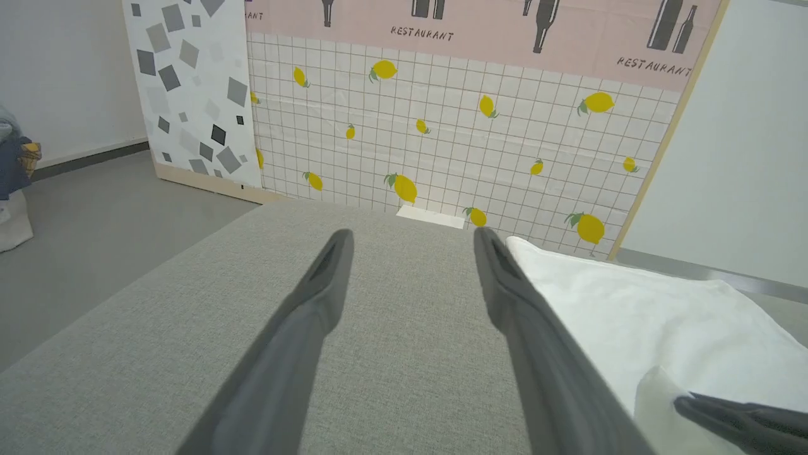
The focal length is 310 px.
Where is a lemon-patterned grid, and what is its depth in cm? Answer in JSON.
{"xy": [467, 152], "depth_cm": 95.5}
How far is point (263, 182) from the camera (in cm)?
123.0
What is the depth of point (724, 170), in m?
0.925
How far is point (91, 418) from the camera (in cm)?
21.5
